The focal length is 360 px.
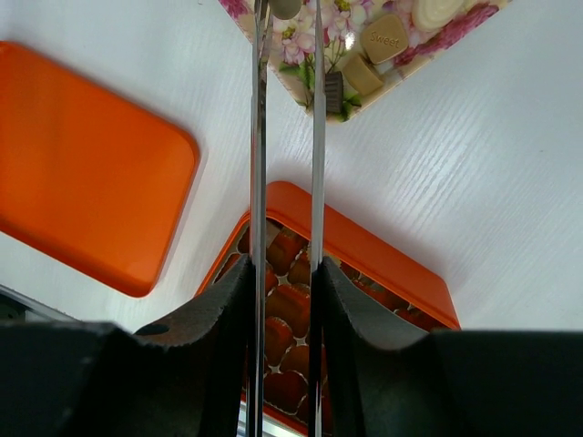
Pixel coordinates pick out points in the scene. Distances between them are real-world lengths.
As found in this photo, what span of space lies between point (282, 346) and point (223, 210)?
0.414 ft

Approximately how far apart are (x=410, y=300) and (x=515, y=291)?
0.111 m

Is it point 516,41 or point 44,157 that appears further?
point 44,157

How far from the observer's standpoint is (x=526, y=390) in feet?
0.100

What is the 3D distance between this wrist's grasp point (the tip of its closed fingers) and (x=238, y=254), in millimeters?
121

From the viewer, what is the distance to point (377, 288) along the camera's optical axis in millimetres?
261

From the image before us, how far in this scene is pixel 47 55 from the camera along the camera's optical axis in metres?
0.272

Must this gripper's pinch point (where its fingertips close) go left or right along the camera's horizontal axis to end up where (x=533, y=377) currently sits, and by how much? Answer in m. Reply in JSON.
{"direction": "right", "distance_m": 0.024}

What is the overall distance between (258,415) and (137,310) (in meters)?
0.308

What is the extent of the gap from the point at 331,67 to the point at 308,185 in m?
0.087

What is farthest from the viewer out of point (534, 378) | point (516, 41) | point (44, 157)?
point (44, 157)

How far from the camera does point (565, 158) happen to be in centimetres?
23.9

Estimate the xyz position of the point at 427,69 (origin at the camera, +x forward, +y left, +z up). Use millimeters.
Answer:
(230, -88, 96)

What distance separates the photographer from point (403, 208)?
0.275 m

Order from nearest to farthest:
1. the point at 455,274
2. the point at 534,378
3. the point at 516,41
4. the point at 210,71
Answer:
the point at 534,378 < the point at 516,41 < the point at 210,71 < the point at 455,274

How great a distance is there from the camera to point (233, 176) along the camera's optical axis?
0.950 feet

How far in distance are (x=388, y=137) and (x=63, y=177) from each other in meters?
0.285

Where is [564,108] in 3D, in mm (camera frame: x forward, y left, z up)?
(226, -174, 70)

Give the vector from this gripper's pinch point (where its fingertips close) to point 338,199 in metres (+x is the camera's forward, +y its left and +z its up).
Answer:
(0.132, -0.039, 0.032)

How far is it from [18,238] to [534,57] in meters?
0.460

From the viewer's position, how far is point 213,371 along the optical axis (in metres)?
0.065

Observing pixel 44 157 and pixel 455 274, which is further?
pixel 44 157

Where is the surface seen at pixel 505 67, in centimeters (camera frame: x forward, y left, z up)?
(22.2, -13.3, 9.4)

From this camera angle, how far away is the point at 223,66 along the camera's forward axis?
253 mm

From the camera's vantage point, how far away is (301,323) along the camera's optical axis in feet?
0.944

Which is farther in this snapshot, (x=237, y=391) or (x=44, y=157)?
(x=44, y=157)

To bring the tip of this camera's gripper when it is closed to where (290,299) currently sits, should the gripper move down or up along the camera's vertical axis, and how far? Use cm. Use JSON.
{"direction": "down", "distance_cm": 4.7}
